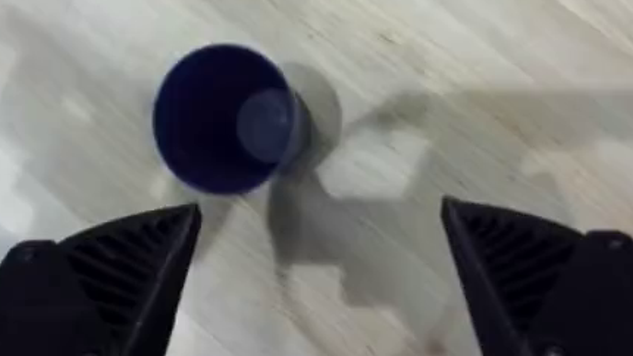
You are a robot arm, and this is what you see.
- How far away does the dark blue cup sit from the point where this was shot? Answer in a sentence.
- The estimated depth of the dark blue cup from the camera is 34.9 centimetres.
